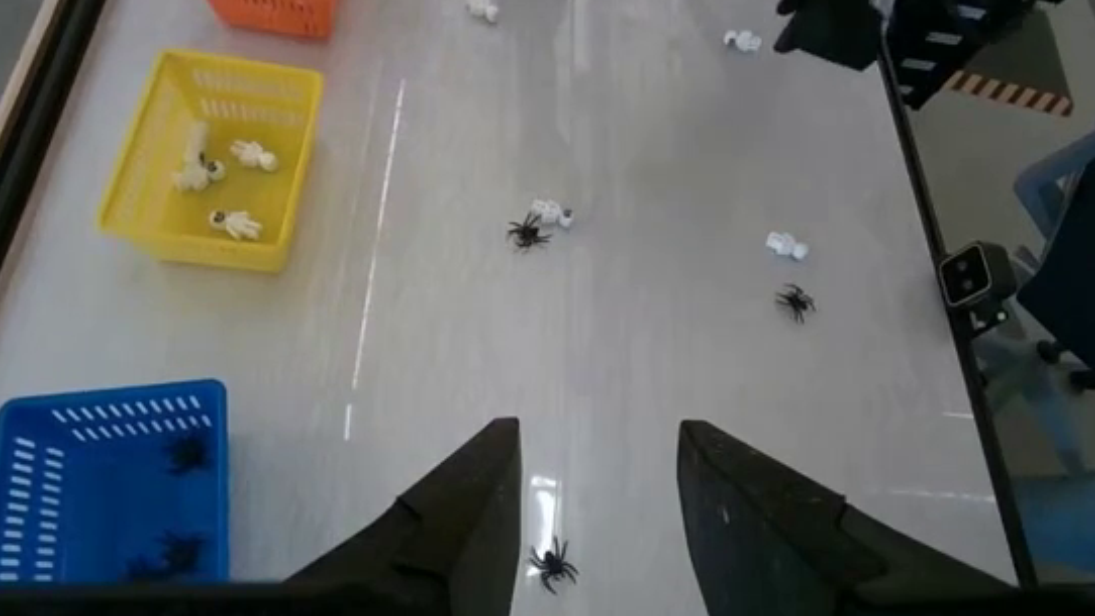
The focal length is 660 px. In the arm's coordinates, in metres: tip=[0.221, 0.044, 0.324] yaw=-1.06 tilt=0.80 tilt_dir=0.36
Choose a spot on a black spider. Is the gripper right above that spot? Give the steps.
Black spider: pixel (552, 562)
Spot straight below the gripper: (481, 587)
Error right in the image: about 0.045 m
Error up in the image: about 0.016 m
Image right, in the arm's axes = (cos(yaw), sin(yaw)) = (cos(-1.06), sin(-1.06)) = (0.489, -0.872)
Image up, in the arm's axes = (-sin(yaw), cos(yaw)) = (0.872, 0.489)
Move = error right * image right + error up * image up = 0.045 * (0.489, -0.872) + 0.016 * (0.872, 0.489) = (0.036, -0.031) m
New position = tip + move = (0.221, 0.044) + (0.036, -0.031) = (0.257, 0.013) m
Distance to move = sqrt(0.036^2 + (-0.031)^2) = 0.048 m
Lined up (within 0.02 m)? 0.048 >= 0.02, so no
